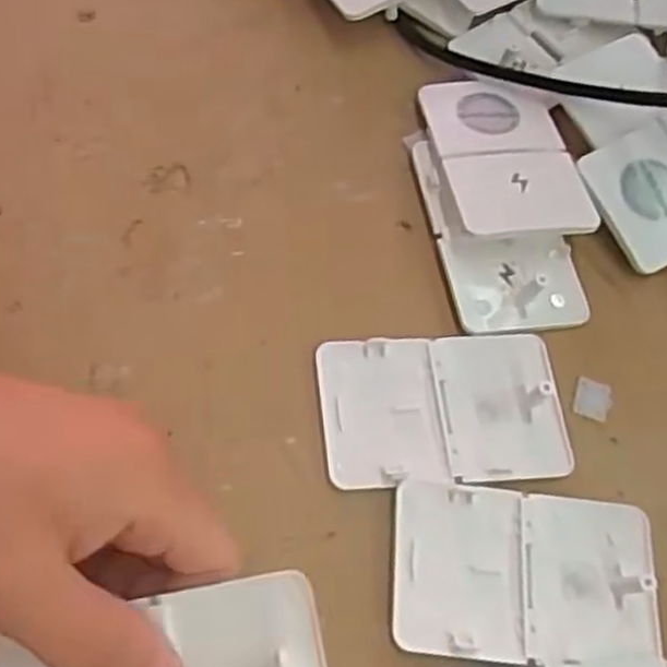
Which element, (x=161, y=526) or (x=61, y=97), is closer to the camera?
(x=161, y=526)

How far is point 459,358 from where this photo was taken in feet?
1.051

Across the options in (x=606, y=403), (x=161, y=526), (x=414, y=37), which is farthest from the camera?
(x=414, y=37)

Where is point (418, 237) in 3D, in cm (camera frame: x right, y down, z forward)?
(3.3, -3.9, 34.2)

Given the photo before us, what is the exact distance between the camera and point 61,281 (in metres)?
0.310

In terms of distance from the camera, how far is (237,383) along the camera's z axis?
30.5cm

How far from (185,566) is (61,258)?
136 millimetres

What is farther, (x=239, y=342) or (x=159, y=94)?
(x=159, y=94)

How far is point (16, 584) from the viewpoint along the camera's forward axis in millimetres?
202

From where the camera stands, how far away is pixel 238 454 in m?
0.296

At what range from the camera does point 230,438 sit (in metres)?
0.298

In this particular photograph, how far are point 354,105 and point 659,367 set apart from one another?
0.526ft

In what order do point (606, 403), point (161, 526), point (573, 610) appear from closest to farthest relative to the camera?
point (161, 526)
point (573, 610)
point (606, 403)

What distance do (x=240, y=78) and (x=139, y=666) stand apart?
0.797 ft

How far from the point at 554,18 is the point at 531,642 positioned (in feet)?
0.890

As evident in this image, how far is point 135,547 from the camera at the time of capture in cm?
22.9

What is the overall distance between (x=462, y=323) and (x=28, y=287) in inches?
6.35

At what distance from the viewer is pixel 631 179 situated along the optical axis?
34.9 centimetres

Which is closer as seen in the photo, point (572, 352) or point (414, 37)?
point (572, 352)

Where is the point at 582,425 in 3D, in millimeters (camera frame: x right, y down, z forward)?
(89, 31, 324)

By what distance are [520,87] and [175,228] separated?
16.1 centimetres

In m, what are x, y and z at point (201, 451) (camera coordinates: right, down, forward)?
(-0.046, 0.039, 0.294)

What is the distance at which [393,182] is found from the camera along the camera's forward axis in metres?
0.352
